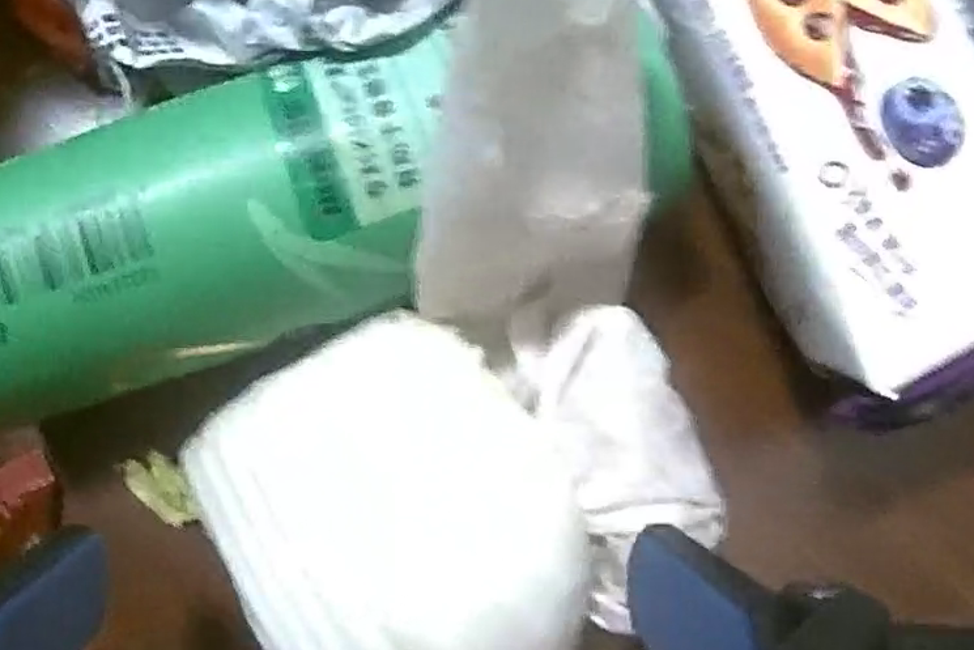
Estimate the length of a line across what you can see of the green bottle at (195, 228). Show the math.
Physical span ≈ 4.5 cm
Edges: (154, 106), (239, 356)
Span in the image = √((239 − 154)² + (356 − 106)²) = 264 px
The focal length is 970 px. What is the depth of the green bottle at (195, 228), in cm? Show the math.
Depth = focal length × physical span ÷ span in the image = 970 × 4.5 ÷ 264 = 16.5 cm
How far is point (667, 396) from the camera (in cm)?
16.5
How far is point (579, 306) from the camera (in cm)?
16.7
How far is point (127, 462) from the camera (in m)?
0.19
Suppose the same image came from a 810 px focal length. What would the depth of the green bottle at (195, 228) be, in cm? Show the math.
Depth = focal length × physical span ÷ span in the image = 810 × 4.5 ÷ 264 = 13.8 cm
